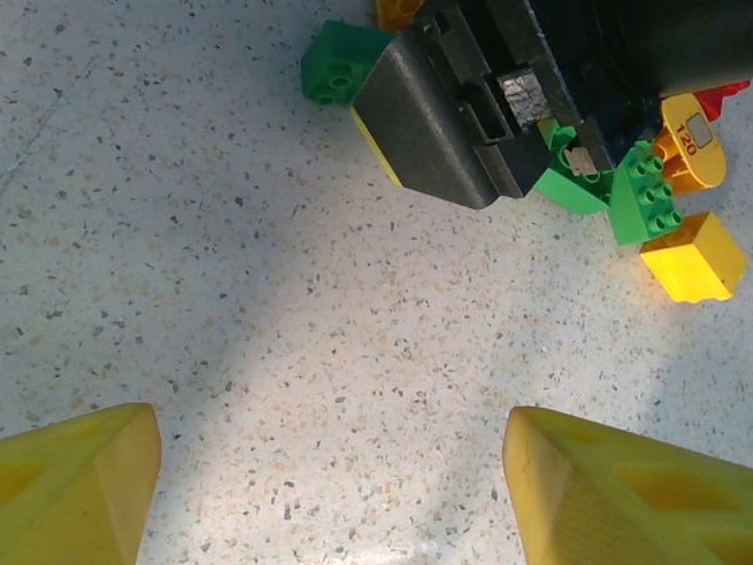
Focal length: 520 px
Prompt: Which side edge of the image does the hollow yellow brick at (697, 262) fail to be nearer to than the green brick at (345, 51), left or right?
(1) left
(2) right
Response: (1)

Prompt: If the robot exchanged the positions of the green brick at (345, 51) and the hollow yellow brick at (697, 262), would the hollow yellow brick at (697, 262) appear on the left or right of the green brick at (345, 51)?
(1) right
(2) left
Response: (2)

Prompt: If the photo were rotated 90 degrees clockwise, which would be further right: the hollow yellow brick at (697, 262) or the green brick at (345, 51)?
(1) the green brick
(2) the hollow yellow brick
Response: (1)

